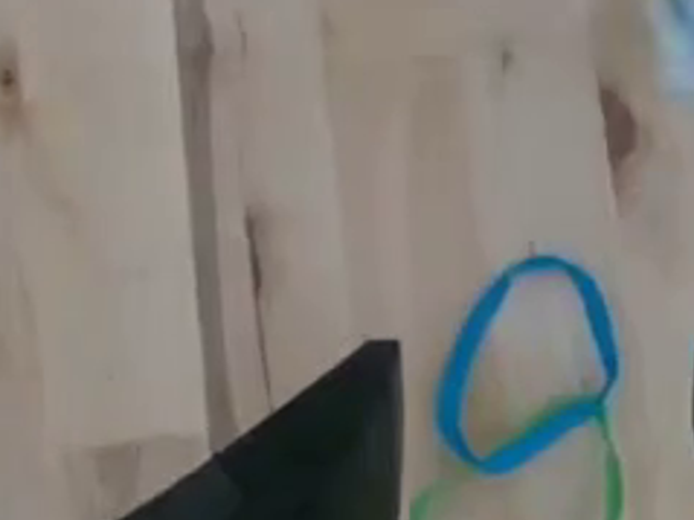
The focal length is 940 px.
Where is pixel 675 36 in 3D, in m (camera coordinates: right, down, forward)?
(0.108, -0.073, 0.295)

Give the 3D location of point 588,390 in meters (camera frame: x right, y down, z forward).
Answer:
(0.075, 0.040, 0.285)

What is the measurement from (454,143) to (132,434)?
12.8cm

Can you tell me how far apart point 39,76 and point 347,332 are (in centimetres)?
12.0

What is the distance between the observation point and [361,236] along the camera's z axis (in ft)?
0.95

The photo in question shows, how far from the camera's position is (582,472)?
28.3 cm

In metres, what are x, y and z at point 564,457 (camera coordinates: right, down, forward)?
(0.067, 0.060, 0.283)

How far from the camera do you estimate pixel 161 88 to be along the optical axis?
0.960 ft

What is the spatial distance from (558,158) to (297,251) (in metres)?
0.09

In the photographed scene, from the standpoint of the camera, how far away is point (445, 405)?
0.932 feet

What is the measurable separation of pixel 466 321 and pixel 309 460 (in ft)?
0.70

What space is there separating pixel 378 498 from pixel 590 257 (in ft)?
0.69

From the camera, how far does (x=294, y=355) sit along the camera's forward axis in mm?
286

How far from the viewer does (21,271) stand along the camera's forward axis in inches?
11.32

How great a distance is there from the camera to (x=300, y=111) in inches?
11.51

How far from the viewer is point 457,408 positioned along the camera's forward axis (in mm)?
284

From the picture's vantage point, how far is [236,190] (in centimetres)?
29.0

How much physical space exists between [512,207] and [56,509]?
0.16 m
